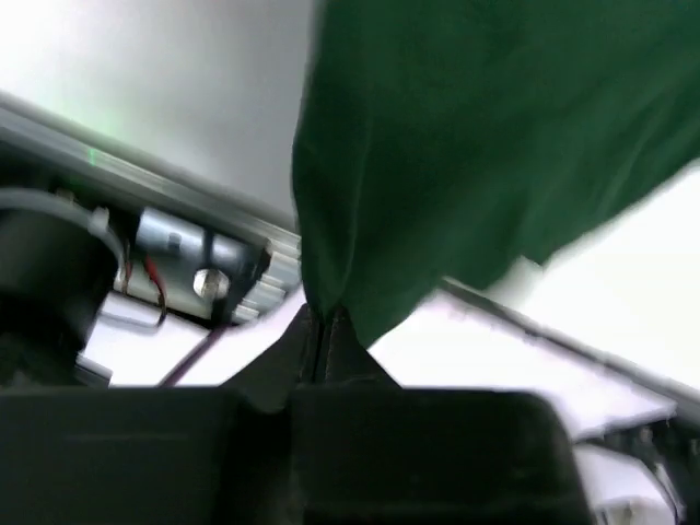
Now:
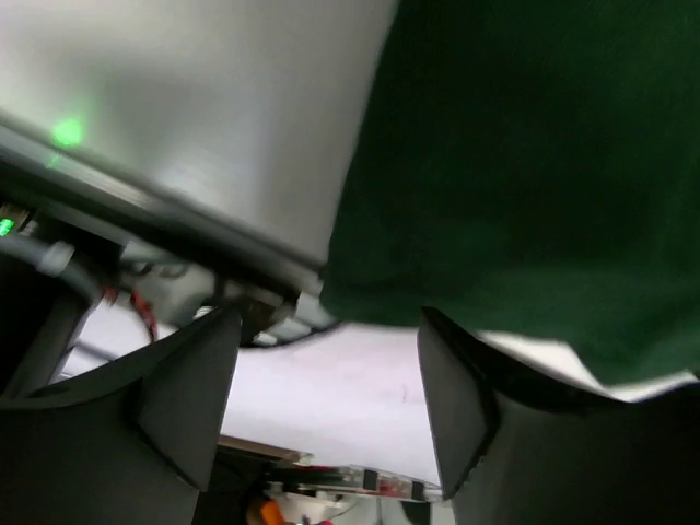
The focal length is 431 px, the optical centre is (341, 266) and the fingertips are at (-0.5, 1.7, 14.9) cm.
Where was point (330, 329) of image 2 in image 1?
[299, 288]
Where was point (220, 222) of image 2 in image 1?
[211, 194]
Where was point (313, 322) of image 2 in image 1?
[286, 284]
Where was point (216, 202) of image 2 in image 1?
[207, 174]
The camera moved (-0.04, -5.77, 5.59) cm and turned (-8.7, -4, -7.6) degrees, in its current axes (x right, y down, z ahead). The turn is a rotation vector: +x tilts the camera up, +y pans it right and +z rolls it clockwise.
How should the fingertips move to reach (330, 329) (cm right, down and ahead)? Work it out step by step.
Match in image 1: (299, 288)
Lens distortion: small
With the camera's turn undone = (299, 288) rotated by (8.7, 4, 7.6) degrees = (331, 219)
Shift in y = 219 - 329 = -110 px
Pixels from centre = 219 - 266 = -47 px
Depth = (focal length × move down - pixels from centre × move ahead) / shift = (431 × (-5.77) - (-47) × 5.59) / (-110) = (-2486.87 - (-262.73)) / (-110) = -2224.14 / (-110) = 20.2 cm
Right of the camera = (x - centre x) × depth / focal length = (330 - 341) × 20.2 / 431 = -0.5 cm
Down from the camera = (y - centre y) × depth / focal length = (329 - 266) × 20.2 / 431 = 3.0 cm
Offset = (right, down, depth) - fingertips = (-0.5, 3.0, 20.2) - (-0.5, 1.7, 14.9) = (0.0, 1.3, 5.3) cm
Between the fingers? no
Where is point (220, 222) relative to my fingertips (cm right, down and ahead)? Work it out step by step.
Match in image 1: (211, 194)
Lens distortion: small
With the camera's turn undone = (211, 194) rotated by (8.7, 4, 7.6) degrees = (254, 111)
Shift in y = 111 - 222 = -111 px
Pixels from centre = 111 - 266 = -155 px
Depth = (focal length × move down - pixels from centre × move ahead) / shift = (431 × (-5.77) - (-155) × 5.59) / (-111) = (-2486.87 - (-866.45)) / (-111) = -1620.42 / (-111) = 14.6 cm
Right of the camera = (x - centre x) × depth / focal length = (220 - 341) × 14.6 / 431 = -4.1 cm
Down from the camera = (y - centre y) × depth / focal length = (222 - 266) × 14.6 / 431 = -1.5 cm
Offset = (right, down, depth) - fingertips = (-4.1, -1.5, 14.6) - (-0.5, 1.7, 14.9) = (-3.6, -3.2, -0.3) cm
Between the fingers? no
